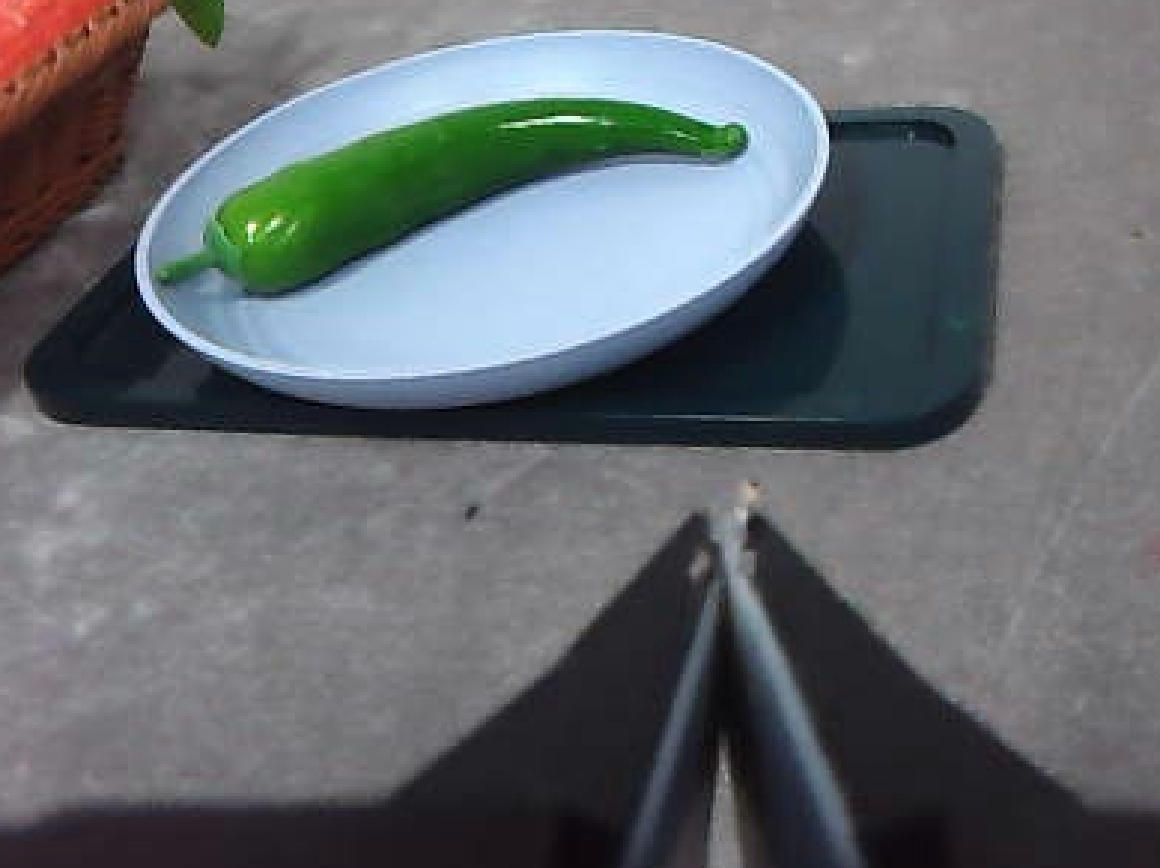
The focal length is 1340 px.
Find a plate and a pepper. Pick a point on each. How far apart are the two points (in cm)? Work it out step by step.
Plate: at (571, 275), depth ~ 38.9 cm
Pepper: at (326, 210), depth ~ 38.8 cm
Offset across the image ~ 7.3 cm
Depth offset = 38.9 - 38.8 = 0.1 cm
Straight-line distance = sqrt(offset across the image**2 + depth offset**2) = sqrt(7.3**2 + 0.1**2) = 7.3 cm
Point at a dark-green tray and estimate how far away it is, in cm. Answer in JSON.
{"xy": [857, 344], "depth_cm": 34.9}
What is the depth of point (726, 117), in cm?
43.7
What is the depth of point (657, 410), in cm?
33.4
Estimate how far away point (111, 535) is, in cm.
32.9
